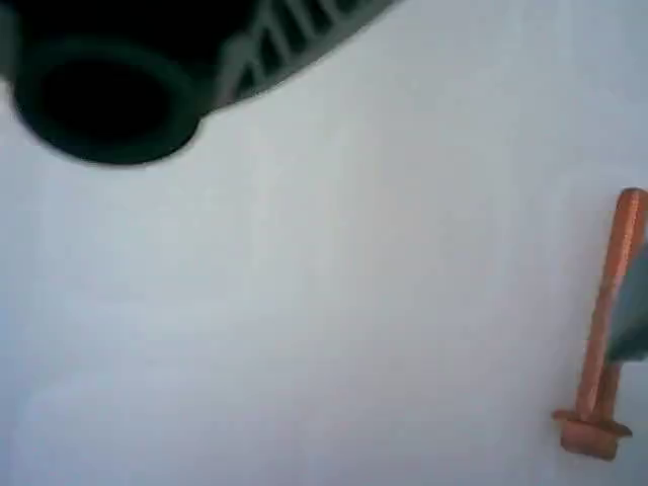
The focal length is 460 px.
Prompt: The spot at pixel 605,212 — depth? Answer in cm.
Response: Around 25.3 centimeters.

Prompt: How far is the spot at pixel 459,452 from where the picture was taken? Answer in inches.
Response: Around 10.6 inches.

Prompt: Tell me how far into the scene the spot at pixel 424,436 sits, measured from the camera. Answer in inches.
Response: Around 10.7 inches.

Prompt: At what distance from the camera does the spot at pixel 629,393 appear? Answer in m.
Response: Around 0.256 meters.

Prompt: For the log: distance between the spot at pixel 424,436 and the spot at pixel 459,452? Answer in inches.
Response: Around 0.8 inches.

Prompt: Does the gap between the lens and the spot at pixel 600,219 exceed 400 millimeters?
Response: No.

